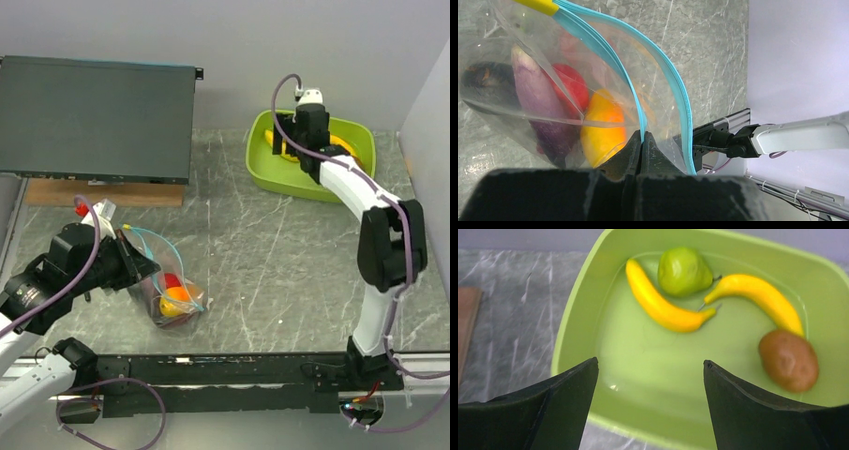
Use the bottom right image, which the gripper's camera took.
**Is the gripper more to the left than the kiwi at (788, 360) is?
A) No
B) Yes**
B)

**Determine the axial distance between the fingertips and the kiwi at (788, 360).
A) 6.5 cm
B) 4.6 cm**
A)

